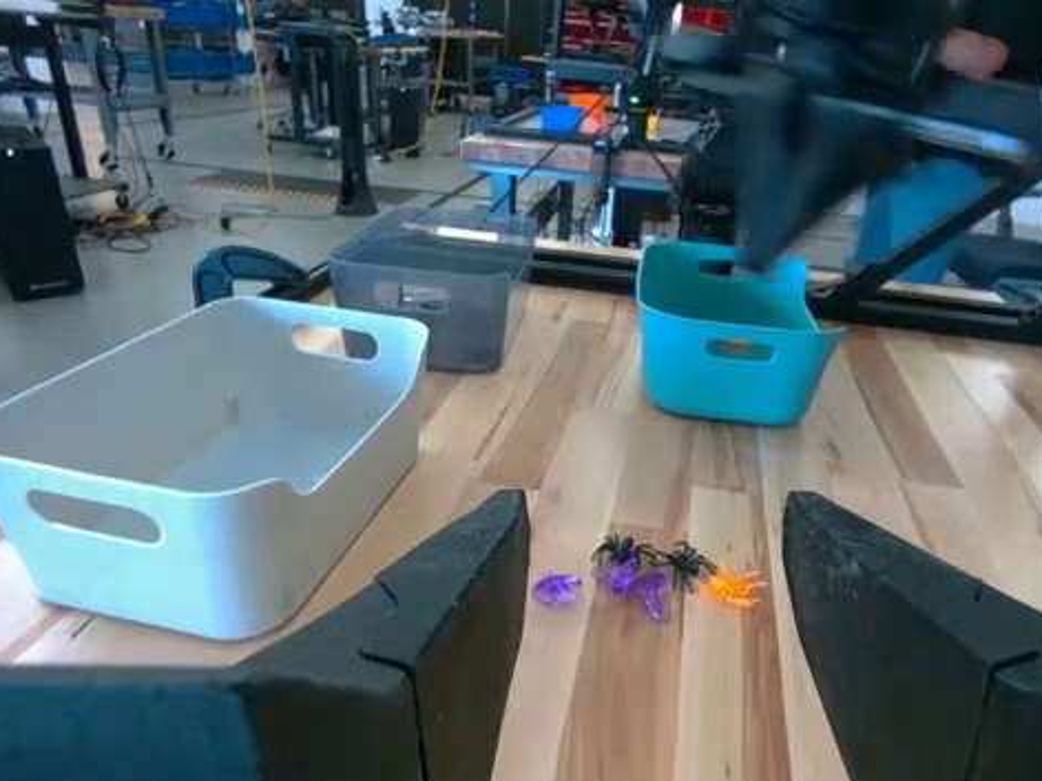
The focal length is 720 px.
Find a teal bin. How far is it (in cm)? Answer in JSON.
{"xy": [737, 350], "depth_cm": 50.8}
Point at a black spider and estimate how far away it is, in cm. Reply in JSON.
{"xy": [684, 560], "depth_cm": 37.3}
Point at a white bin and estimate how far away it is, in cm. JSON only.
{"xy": [186, 472], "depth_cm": 40.5}
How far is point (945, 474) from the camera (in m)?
0.476
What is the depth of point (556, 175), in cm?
176.1
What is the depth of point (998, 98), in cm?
26.6
